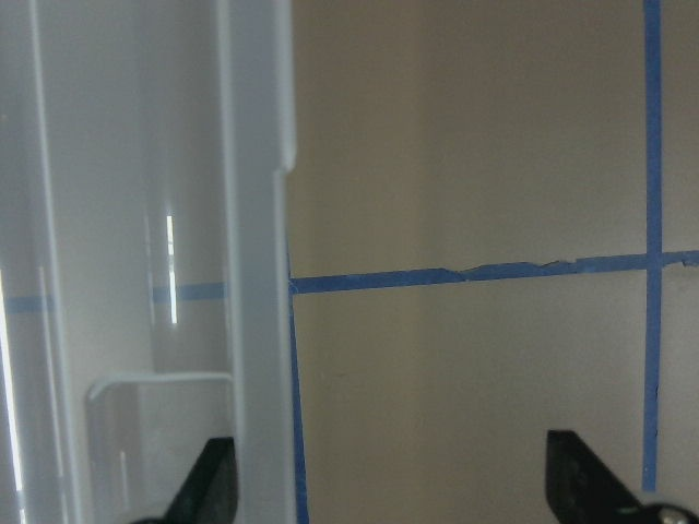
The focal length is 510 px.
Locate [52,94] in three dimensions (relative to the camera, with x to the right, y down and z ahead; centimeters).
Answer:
(-17.5, -9.9, 29.7)

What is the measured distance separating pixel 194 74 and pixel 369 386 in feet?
0.723

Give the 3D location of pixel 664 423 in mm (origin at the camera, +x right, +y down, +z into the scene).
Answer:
(211, 109, 342)

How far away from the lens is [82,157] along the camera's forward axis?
0.994ft

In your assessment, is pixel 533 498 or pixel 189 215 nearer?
pixel 189 215

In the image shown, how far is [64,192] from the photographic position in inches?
12.01

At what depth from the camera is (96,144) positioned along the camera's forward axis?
302 mm

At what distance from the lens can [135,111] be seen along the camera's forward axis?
0.300 metres

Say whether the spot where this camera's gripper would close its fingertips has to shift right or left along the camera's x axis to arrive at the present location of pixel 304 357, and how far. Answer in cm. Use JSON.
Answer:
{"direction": "left", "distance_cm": 4.2}

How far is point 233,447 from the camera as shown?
14.0cm

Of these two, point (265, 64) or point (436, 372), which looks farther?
point (436, 372)

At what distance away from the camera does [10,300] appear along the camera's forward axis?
31.2 cm

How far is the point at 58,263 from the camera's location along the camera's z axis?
31.1 centimetres

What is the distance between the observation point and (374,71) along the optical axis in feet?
0.996

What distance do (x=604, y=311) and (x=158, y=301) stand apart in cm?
28.5

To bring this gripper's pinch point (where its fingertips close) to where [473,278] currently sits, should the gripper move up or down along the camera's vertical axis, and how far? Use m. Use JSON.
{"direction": "up", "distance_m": 0.047}

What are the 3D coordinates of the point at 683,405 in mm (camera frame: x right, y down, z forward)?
(223, 97, 340)

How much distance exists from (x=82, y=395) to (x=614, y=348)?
345mm

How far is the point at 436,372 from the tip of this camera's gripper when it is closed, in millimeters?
176

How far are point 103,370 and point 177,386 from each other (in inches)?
1.88

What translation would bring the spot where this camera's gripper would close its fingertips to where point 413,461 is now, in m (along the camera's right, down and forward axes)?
(0.029, 0.075, 0.178)

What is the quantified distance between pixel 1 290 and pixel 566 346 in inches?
14.10

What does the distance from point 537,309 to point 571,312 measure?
0.89 inches

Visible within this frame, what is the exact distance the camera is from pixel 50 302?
31.4cm

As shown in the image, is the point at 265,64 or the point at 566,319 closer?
the point at 265,64
